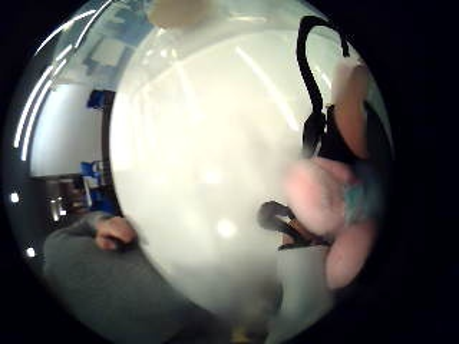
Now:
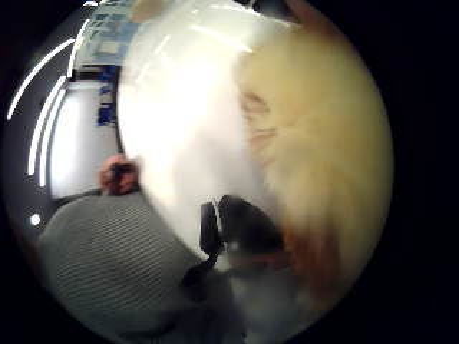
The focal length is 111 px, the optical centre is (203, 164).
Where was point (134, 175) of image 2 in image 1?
[136, 240]
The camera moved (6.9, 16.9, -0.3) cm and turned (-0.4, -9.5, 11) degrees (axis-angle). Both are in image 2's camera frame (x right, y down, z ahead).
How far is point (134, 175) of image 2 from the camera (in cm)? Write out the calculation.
Same point in image 1: (136, 240)
Lens distortion: too large to triangulate
Depth by eye ≈ 21.7 cm
